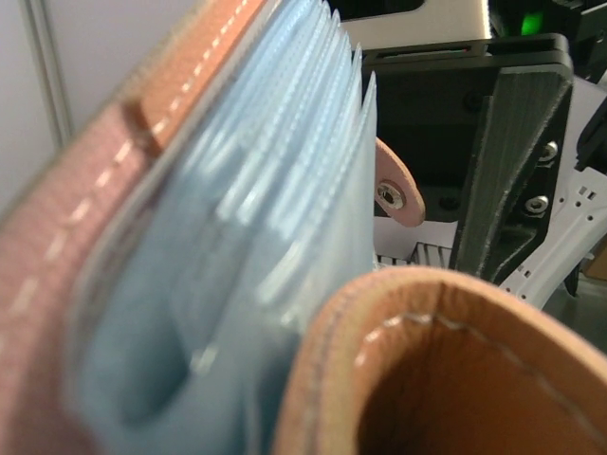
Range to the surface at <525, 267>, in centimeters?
~44.1 cm
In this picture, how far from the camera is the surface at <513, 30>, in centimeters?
~20.0 cm
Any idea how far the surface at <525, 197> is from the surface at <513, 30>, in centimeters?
~11.2 cm
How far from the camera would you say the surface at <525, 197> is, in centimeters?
~13.7 cm
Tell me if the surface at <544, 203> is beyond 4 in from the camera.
Yes
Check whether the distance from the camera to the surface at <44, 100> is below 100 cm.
Yes
